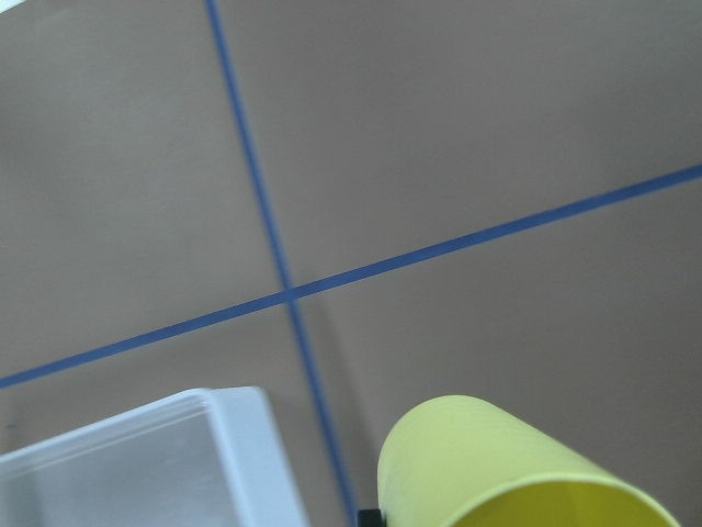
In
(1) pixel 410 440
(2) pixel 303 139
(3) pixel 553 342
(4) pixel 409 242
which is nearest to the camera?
(1) pixel 410 440

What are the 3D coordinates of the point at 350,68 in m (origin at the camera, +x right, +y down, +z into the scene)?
(-0.001, -0.178, 0.459)

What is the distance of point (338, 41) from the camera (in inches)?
18.29

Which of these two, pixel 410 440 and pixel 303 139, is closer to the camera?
pixel 410 440

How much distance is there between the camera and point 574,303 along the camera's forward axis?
393 millimetres

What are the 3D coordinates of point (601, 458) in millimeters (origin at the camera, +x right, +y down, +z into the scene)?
(185, 142, 376)

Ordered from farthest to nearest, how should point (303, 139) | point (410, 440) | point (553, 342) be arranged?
point (303, 139)
point (553, 342)
point (410, 440)

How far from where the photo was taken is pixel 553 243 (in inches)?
15.82

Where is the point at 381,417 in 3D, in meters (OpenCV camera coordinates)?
(0.024, 0.123, 0.417)

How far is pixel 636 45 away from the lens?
0.406 m

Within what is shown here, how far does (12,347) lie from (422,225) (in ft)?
1.379

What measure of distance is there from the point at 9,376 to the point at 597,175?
57.0cm

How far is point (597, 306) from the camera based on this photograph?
389 mm

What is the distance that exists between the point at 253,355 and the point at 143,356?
0.360ft

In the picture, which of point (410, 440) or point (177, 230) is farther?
point (177, 230)

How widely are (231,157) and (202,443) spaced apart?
25.8 cm

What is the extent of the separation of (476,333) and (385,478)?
0.257 m

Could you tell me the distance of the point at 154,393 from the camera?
18.33 inches

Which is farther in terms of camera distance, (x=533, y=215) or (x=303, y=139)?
(x=303, y=139)

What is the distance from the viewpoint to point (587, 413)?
1.253 feet

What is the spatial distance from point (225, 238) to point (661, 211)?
0.360m

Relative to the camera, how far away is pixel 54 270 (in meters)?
0.504

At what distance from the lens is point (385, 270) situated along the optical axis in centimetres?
43.0
